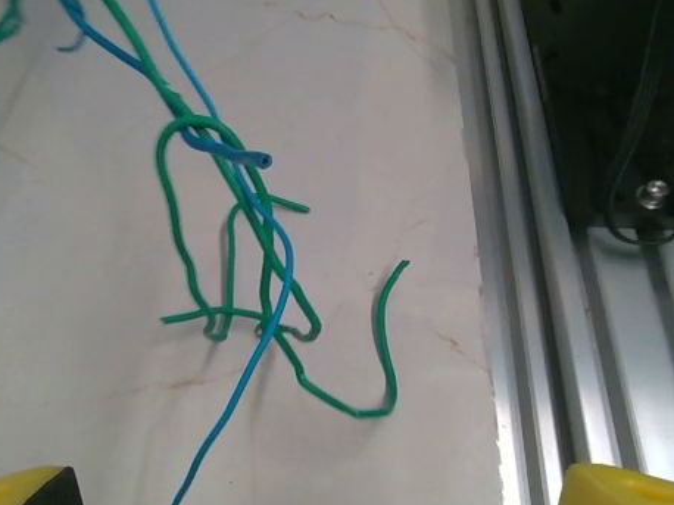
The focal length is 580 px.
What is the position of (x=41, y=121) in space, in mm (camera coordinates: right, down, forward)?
(-155, -69, 299)

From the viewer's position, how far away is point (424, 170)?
0.929 ft

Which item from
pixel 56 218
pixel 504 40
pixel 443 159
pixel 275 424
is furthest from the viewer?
pixel 504 40

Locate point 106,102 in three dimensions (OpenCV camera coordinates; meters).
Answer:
(-0.124, -0.080, 0.308)

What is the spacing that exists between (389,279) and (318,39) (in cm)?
16.9

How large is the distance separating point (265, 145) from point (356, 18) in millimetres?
116

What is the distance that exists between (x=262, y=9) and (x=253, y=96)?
0.078 m

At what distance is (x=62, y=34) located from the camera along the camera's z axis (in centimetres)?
34.1

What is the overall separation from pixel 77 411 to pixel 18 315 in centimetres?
5.3

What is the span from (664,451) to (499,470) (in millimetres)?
60

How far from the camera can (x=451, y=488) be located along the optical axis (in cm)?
19.8

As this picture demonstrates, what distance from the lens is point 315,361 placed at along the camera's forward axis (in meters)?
0.224

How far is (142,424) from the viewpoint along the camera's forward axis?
0.207m

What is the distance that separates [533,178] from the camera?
284mm

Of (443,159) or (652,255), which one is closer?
(652,255)

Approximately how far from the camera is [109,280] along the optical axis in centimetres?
24.3

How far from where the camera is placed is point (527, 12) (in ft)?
1.151

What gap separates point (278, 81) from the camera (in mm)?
319

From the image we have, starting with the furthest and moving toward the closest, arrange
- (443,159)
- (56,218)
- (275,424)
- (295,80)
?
(295,80) → (443,159) → (56,218) → (275,424)

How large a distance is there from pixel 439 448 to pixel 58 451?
0.138 m

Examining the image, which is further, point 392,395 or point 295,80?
point 295,80

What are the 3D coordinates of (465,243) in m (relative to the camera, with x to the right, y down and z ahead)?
(0.056, -0.004, 0.259)

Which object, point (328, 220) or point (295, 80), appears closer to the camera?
point (328, 220)
